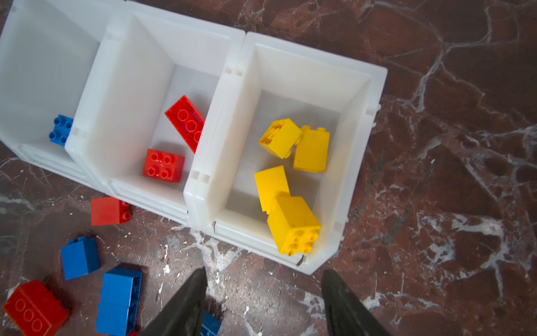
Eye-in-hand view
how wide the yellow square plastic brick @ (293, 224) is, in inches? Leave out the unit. 1.7
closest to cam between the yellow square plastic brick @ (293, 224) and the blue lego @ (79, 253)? yellow square plastic brick
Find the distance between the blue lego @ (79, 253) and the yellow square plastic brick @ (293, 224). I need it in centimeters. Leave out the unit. 26.7
